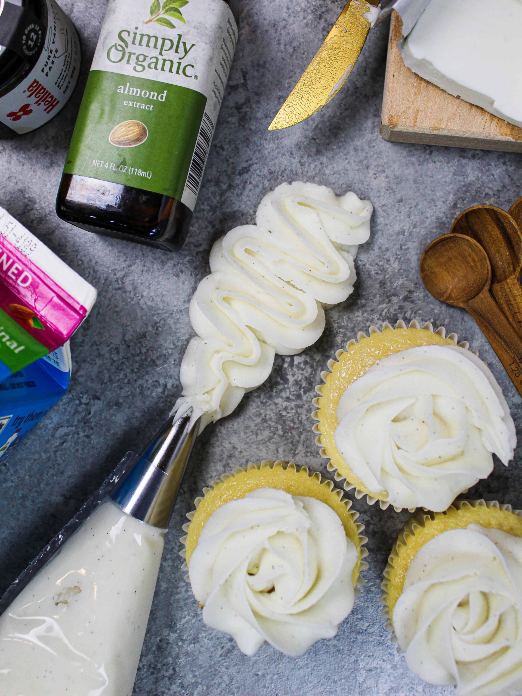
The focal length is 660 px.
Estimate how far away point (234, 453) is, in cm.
26.3
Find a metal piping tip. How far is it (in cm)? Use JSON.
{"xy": [158, 473], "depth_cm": 24.3}
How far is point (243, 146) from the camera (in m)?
0.260
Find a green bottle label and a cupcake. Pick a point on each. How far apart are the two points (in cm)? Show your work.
Green bottle label: at (136, 133), depth ≈ 22.2 cm
Cupcake: at (411, 418), depth ≈ 22.4 cm
Gap across the image ≈ 13.4 cm
Depth gap = 22.4 − 22.2 = 0.2 cm
Total distance = √(gap across the image² + depth gap²) = √(13.4² + 0.2²) = 13.4 cm
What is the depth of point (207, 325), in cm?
25.0
